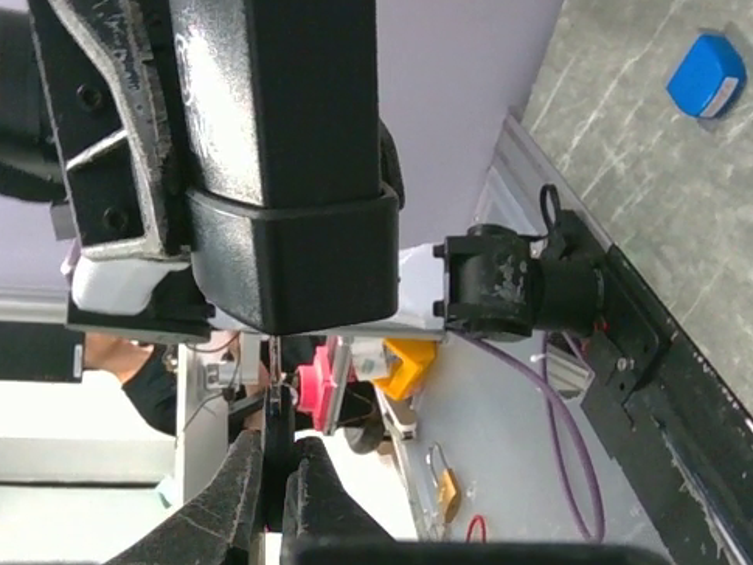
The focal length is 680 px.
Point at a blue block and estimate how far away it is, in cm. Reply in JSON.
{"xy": [707, 83], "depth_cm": 44.6}
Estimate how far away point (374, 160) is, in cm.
8.8
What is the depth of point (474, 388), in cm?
84.1
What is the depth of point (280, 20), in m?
0.080
